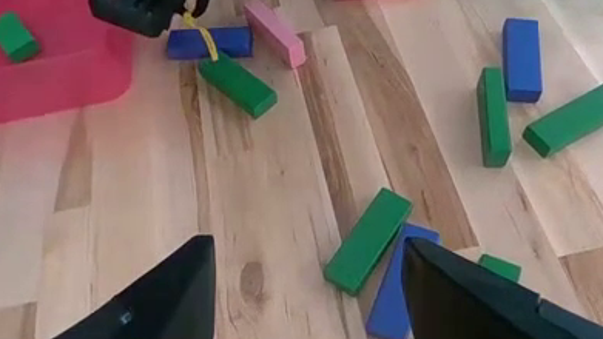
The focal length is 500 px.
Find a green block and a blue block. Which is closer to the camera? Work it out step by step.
Green block: at (350, 265), depth: about 32.3 cm
Blue block: at (522, 37), depth: about 39.7 cm
Depths: 32.3 < 39.7
Answer: green block
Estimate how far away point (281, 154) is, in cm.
39.0
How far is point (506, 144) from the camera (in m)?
0.344
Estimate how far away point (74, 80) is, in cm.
41.2
